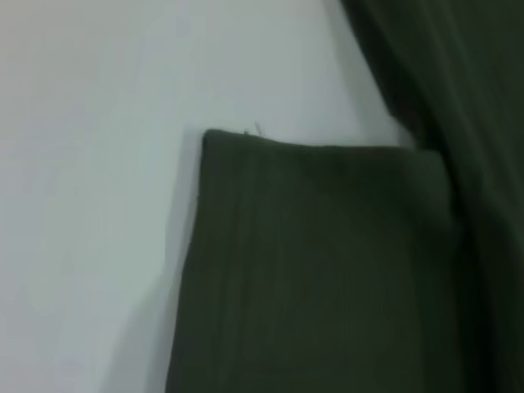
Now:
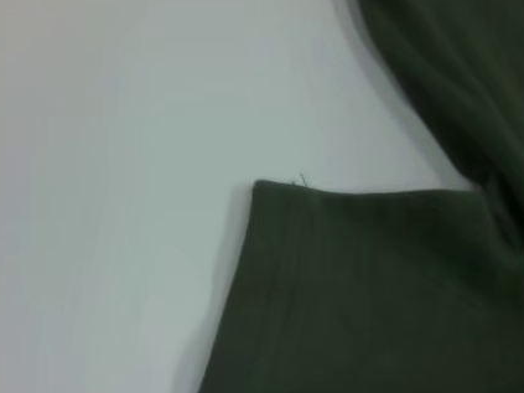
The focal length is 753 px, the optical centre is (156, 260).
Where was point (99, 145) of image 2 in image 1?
out of view
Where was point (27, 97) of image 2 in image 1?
out of view
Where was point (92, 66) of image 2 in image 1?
out of view
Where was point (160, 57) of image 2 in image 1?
out of view
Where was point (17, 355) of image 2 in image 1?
out of view
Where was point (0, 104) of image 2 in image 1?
out of view
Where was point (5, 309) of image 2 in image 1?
out of view
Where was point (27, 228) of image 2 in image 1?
out of view
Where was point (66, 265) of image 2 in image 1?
out of view
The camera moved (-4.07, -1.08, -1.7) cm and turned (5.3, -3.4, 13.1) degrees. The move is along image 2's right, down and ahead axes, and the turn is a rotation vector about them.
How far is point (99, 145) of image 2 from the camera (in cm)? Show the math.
Match in image 1: out of view, so can't triangulate
Depth ~ 28.5 cm
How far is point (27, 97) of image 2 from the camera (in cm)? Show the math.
Match in image 1: out of view, so can't triangulate
Depth ~ 29.6 cm
